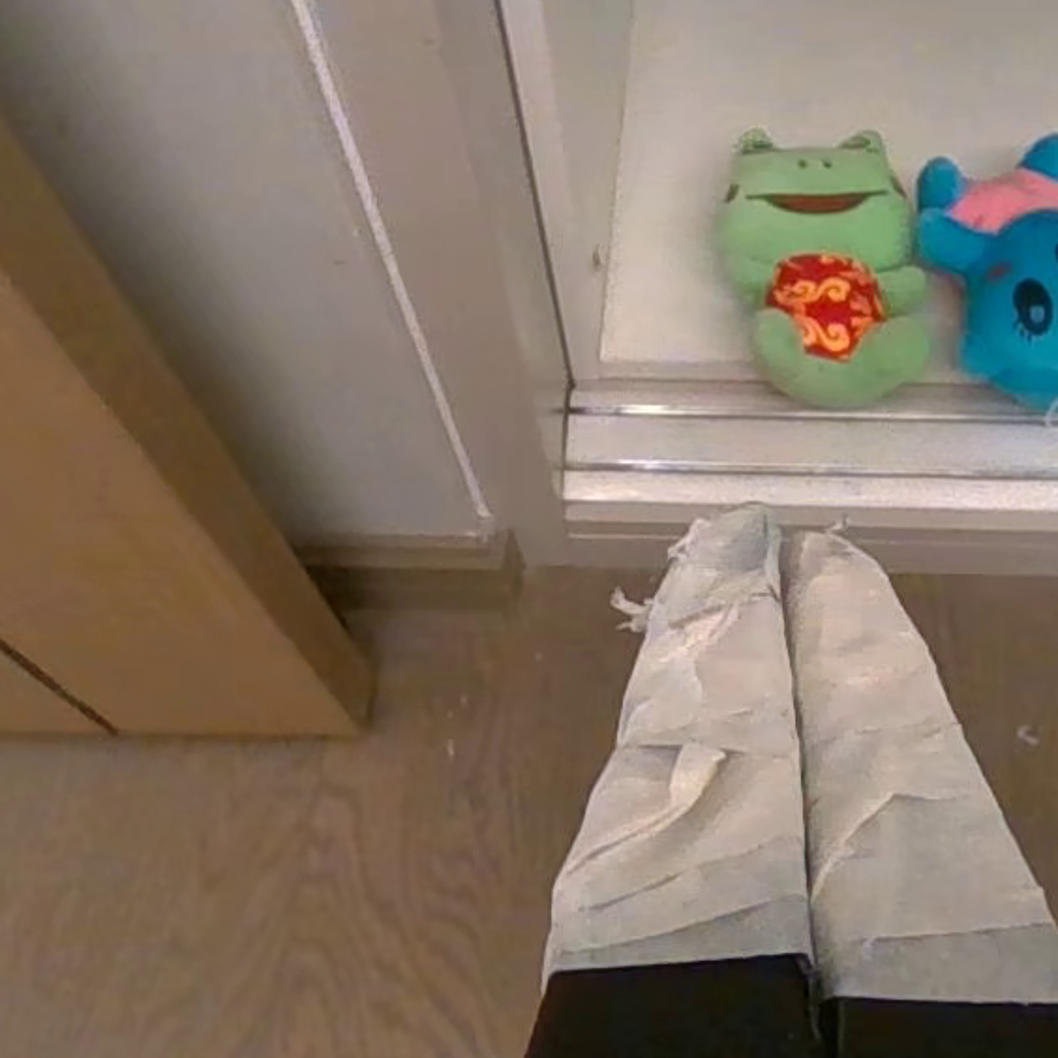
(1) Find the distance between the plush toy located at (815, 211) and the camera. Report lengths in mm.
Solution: 718
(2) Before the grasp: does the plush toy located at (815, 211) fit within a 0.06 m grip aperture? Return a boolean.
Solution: False
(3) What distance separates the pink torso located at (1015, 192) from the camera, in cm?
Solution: 72.5
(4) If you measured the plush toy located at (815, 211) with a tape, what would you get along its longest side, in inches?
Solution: 6.3
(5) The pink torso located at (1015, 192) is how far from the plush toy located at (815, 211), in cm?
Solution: 12.1
